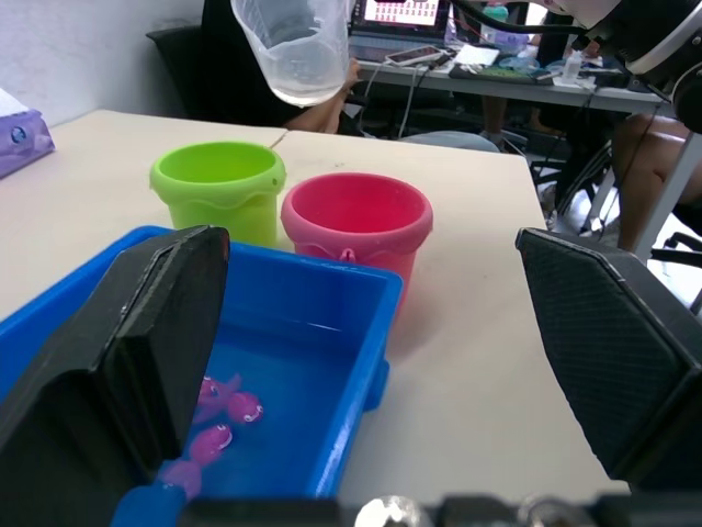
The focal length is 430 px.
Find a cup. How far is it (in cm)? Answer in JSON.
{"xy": [225, 186], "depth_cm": 32.9}
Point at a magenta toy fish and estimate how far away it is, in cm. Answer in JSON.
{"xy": [208, 445], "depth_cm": 22.5}
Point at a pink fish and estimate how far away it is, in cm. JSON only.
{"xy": [183, 474], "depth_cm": 21.2}
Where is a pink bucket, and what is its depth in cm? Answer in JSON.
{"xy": [371, 220], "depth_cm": 36.2}
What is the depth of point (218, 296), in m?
0.09
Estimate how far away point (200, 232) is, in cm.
8.1
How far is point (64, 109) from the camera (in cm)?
72.9
